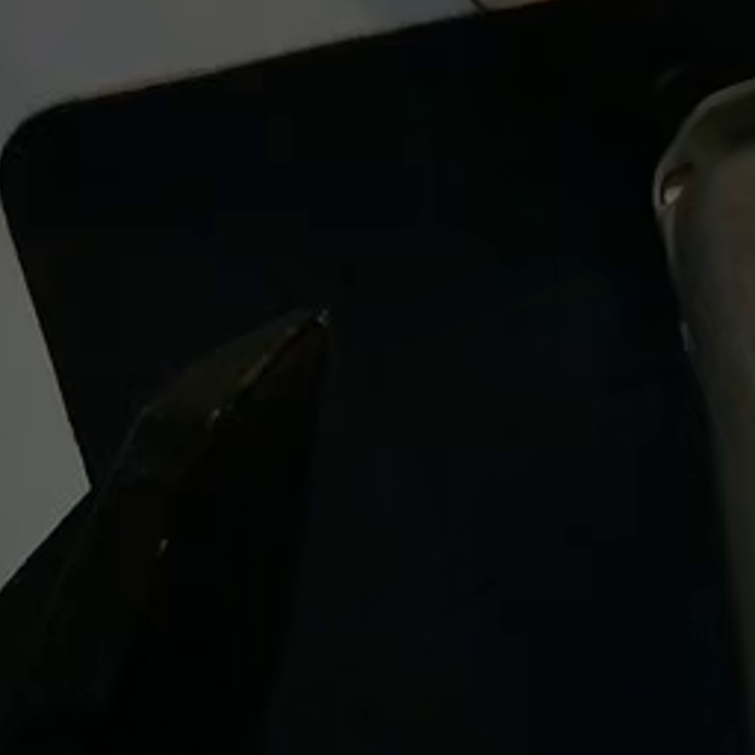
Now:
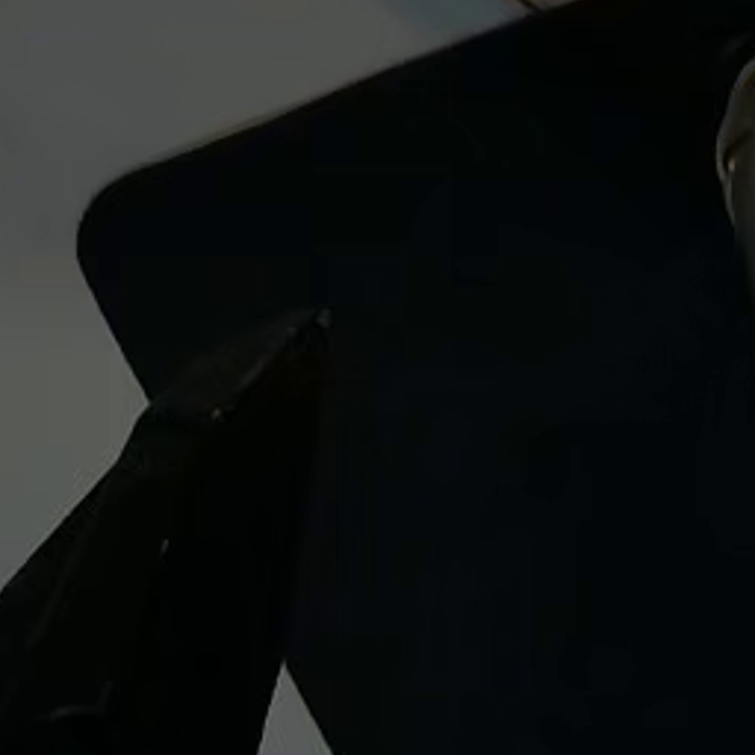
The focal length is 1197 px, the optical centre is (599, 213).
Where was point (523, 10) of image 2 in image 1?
[472, 7]
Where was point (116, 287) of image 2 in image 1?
[31, 217]
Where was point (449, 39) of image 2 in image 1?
[397, 25]
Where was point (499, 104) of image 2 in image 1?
[437, 97]
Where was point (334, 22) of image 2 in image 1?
out of view
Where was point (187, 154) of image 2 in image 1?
[123, 97]
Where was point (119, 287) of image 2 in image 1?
[34, 217]
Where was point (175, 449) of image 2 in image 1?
on the gripper
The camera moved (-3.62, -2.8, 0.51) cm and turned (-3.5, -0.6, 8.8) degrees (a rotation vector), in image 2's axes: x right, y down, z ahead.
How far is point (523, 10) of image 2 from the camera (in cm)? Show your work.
In image 1: (472, 7)
Lens distortion: small
Without the rotation = (472, 7) rotated by (3.5, 0.6, -8.8) degrees = (447, -47)
Disparity in x = 447 − 523 = -76 px
Pixels from centre = 447 − 599 = -152 px
Depth = (focal length × move right − pixels from centre × move ahead) ÷ disparity = (1197 × (-3.62) − (-152) × 0.51) ÷ (-76) = (-4333.14 − (-77.52)) ÷ (-76) = -4255.62 ÷ (-76) = 56.0 cm
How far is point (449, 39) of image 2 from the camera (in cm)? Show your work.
In image 1: (397, 25)
Lens distortion: small
Without the rotation = (397, 25) rotated by (3.5, 0.6, -8.8) degrees = (375, -17)
Disparity in x = 375 − 449 = -74 px
Pixels from centre = 375 − 599 = -224 px
Depth = (focal length × move right − pixels from centre × move ahead) ÷ disparity = (1197 × (-3.62) − (-224) × 0.51) ÷ (-74) = (-4333.14 − (-114.24)) ÷ (-74) = -4218.9 ÷ (-74) = 57.0 cm
